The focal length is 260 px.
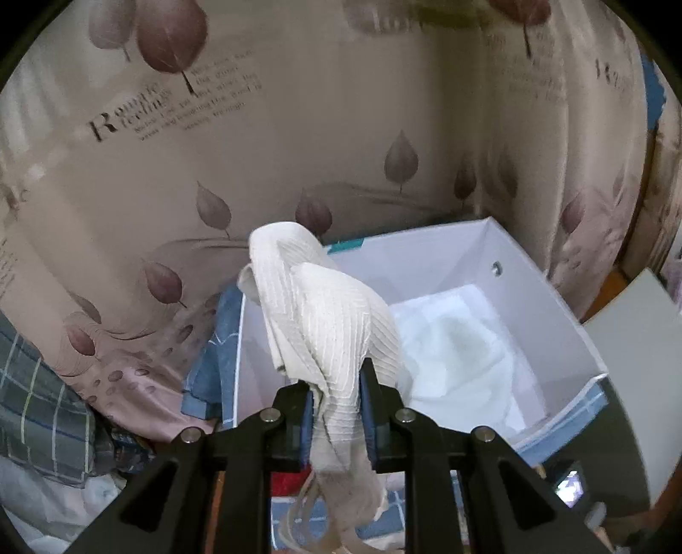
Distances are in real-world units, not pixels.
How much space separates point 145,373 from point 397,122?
0.668m

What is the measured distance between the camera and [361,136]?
32.2 centimetres

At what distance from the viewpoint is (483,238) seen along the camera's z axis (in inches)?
11.61

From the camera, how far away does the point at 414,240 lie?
11.20 inches

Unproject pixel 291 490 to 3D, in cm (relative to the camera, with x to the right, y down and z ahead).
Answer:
(-2.6, 11.5, 12.0)

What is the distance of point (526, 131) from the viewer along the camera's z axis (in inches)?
8.08

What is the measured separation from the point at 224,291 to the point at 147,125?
0.308 metres

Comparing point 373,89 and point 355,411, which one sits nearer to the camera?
point 355,411

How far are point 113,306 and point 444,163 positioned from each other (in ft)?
1.978

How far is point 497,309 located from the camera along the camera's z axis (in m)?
0.306

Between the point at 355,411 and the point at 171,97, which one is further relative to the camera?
the point at 171,97

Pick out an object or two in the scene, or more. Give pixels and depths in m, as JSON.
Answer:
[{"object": "white box", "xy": [553, 307], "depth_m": 0.196}]

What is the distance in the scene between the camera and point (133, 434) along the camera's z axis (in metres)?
0.584

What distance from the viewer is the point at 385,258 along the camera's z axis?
0.296m

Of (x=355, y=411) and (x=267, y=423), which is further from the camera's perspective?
(x=355, y=411)

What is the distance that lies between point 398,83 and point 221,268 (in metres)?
0.414

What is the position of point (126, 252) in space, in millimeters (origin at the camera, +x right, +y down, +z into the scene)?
(-333, -65, 313)

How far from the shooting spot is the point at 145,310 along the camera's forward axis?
363 millimetres
